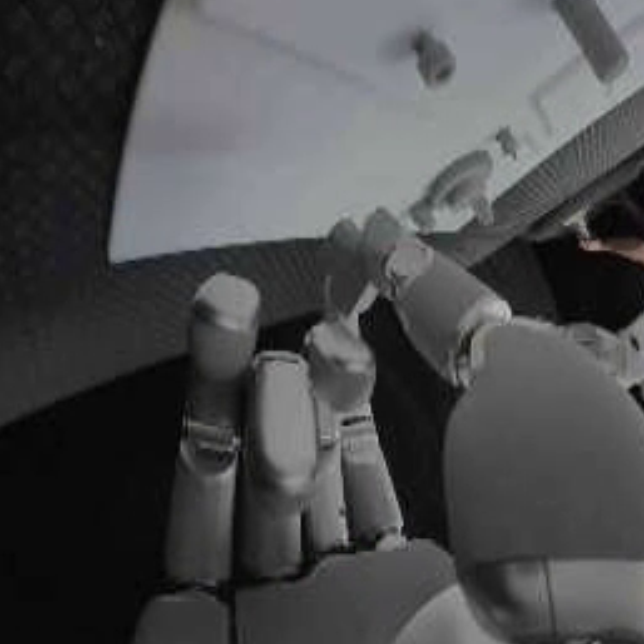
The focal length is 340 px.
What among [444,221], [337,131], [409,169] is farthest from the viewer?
[444,221]

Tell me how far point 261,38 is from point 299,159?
2.68 inches

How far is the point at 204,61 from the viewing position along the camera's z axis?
0.297 feet

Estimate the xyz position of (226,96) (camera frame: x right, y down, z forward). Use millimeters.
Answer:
(-35, -61, 107)

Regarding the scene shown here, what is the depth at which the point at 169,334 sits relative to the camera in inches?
10.69

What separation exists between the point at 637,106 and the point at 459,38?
0.39 meters

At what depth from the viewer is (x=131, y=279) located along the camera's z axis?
0.18 m

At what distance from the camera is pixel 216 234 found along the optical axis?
18.2cm

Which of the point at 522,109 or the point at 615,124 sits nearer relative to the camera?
the point at 522,109

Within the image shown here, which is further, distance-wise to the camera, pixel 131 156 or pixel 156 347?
pixel 156 347

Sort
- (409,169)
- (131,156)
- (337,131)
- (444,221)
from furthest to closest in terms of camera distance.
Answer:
(444,221) → (409,169) → (337,131) → (131,156)

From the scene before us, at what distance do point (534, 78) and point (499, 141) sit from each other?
5.5 centimetres

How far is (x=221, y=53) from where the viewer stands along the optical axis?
9.1 cm

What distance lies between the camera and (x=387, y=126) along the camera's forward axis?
16.6 centimetres

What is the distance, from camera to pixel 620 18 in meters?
0.12

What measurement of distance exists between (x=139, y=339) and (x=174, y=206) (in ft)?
0.45

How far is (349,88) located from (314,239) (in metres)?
0.13

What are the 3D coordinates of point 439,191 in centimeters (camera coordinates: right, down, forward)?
(9.0, -8.4, 25.0)

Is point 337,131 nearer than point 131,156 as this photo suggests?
No

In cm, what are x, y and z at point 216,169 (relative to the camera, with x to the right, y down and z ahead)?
(-4.6, -5.1, 13.8)

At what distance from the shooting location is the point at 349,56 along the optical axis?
9.8cm

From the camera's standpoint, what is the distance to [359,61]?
0.10 m

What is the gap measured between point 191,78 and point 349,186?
0.13 metres
